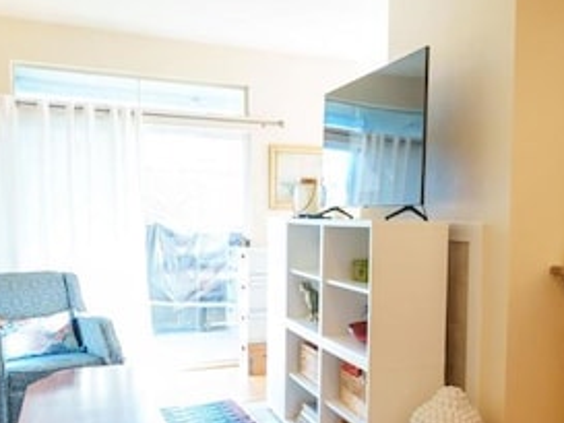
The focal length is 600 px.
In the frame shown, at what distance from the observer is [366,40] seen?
4540 mm

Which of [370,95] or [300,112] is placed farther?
[300,112]

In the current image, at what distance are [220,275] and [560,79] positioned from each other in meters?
3.17

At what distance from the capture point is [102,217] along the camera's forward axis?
4.44 m

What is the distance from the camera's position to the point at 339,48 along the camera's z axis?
479 centimetres

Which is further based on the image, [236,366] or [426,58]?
[236,366]

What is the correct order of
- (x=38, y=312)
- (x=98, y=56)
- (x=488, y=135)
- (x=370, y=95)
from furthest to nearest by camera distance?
(x=98, y=56) → (x=38, y=312) → (x=370, y=95) → (x=488, y=135)

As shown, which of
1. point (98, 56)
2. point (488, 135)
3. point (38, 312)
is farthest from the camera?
point (98, 56)

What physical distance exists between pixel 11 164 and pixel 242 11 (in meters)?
1.81

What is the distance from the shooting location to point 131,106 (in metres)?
4.52

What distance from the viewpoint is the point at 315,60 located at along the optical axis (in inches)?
199

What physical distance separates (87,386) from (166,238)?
195 cm

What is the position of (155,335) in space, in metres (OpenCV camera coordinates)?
(-0.94, 0.97, 4.80)

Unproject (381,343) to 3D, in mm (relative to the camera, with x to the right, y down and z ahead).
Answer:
(426, 561, 2477)

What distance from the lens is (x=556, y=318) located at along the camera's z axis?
2388 millimetres

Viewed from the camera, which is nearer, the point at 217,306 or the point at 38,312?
the point at 38,312

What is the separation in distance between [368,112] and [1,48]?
2.75m

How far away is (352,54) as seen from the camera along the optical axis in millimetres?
4972

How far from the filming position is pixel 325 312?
9.80ft

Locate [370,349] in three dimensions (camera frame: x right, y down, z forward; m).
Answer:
(0.38, 0.58, 2.47)

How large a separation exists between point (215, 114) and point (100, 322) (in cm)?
189

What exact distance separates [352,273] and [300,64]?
248 cm

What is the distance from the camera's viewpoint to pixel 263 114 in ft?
16.1
